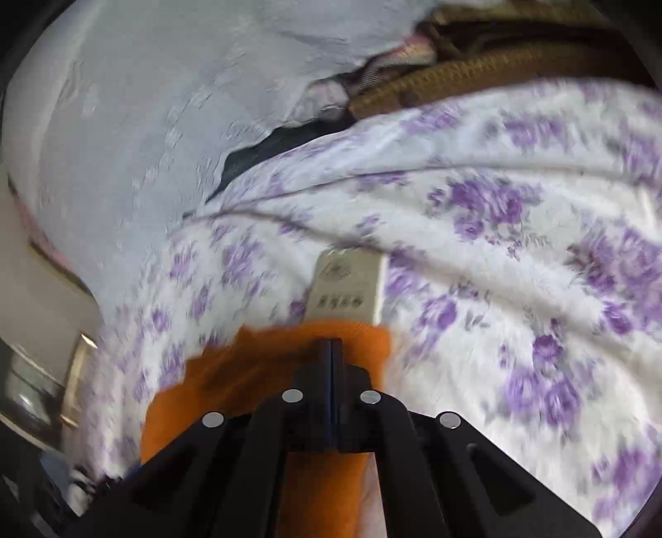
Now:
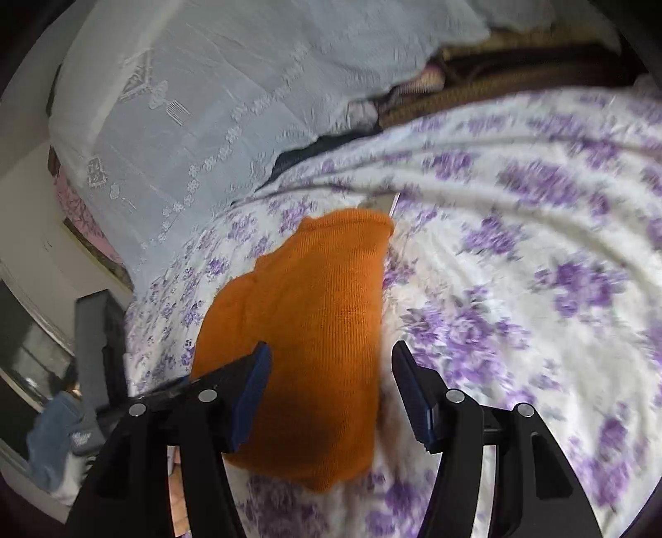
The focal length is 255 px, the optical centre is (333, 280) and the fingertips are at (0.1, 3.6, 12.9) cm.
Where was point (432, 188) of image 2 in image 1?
[447, 262]
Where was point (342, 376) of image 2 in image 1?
out of view
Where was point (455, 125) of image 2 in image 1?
[482, 126]
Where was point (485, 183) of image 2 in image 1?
[545, 261]
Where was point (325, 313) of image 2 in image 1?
out of view
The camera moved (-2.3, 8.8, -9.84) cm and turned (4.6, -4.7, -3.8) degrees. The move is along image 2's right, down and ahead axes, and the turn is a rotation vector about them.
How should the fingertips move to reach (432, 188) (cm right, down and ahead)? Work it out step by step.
Same point in image 1: (447, 262)
Lens distortion: too large to triangulate
Depth: about 21.3 cm
Right of the camera: about 9.2 cm
Down from the camera: about -8.6 cm
Offset = (right, down, depth) - fingertips = (9.2, -8.6, 21.3) - (0.1, 3.6, 12.9) = (9.1, -12.2, 8.4) cm
Between the fingers? no
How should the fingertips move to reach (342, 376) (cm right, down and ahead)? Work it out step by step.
Same point in image 1: out of view, so can't triangulate
Depth: about 12.1 cm
Right of the camera: about 0.5 cm
Down from the camera: about 4.8 cm
Offset = (right, down, depth) - fingertips = (0.5, 4.8, 12.1) - (0.1, 3.6, 12.9) = (0.4, 1.2, -0.8) cm
Between the fingers? yes
